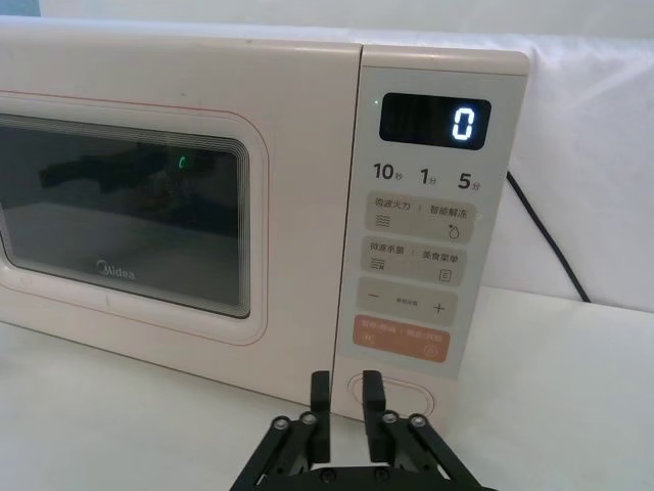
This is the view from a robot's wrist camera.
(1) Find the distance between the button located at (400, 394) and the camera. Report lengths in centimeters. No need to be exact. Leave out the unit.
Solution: 27
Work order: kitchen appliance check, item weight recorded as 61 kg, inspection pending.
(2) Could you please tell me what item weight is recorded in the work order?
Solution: 61 kg
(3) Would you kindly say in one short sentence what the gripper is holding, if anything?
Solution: The gripper isn't holding anything between its jaws.
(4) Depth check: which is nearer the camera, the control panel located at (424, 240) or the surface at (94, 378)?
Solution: control panel located at (424, 240)
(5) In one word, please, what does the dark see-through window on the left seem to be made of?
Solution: Glass
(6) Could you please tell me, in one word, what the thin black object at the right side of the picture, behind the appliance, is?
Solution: Cord
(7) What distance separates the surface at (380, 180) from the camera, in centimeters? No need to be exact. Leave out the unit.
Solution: 22
